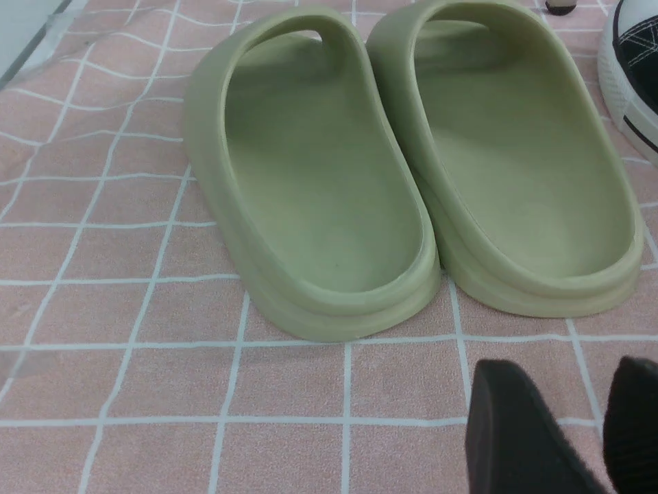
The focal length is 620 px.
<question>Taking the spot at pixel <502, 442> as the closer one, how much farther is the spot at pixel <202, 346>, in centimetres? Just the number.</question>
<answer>18.4</answer>
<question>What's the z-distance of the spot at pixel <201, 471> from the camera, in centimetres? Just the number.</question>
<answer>23.2</answer>
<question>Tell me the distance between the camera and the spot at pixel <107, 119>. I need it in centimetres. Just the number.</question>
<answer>41.0</answer>
